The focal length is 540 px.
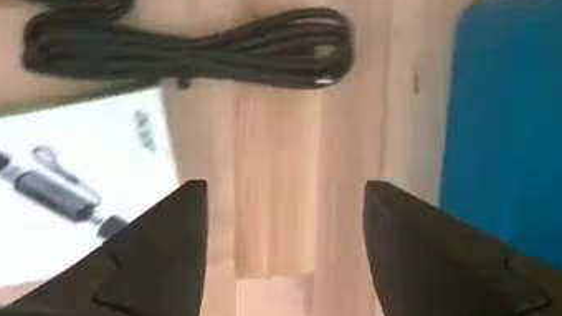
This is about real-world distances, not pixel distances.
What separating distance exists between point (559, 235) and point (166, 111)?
0.237 m

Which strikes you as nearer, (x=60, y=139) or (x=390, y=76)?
(x=60, y=139)

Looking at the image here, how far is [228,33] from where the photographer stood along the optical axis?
237mm

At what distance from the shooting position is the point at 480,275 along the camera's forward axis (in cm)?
7.1

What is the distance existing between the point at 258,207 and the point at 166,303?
211 millimetres

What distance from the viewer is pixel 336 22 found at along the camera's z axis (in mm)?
237

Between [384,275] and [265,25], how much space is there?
0.159 metres

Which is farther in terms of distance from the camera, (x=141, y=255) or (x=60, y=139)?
(x=60, y=139)

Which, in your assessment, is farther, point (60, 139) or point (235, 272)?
point (235, 272)

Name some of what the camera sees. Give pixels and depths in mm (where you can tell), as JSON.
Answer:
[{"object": "plain black cable", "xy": [185, 47]}, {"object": "white-and-green printed box", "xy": [45, 204], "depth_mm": 240}]

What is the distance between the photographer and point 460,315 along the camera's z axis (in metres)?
0.074

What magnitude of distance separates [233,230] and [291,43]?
104 millimetres

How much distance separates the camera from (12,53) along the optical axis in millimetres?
230

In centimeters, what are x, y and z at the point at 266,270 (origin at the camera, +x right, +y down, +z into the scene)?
(-0.8, 6.0, 29.6)

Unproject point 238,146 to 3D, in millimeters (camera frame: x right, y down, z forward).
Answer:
(-22, -6, 268)

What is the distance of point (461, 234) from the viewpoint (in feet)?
0.275

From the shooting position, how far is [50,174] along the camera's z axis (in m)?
0.236

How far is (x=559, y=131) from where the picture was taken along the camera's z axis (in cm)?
30.4
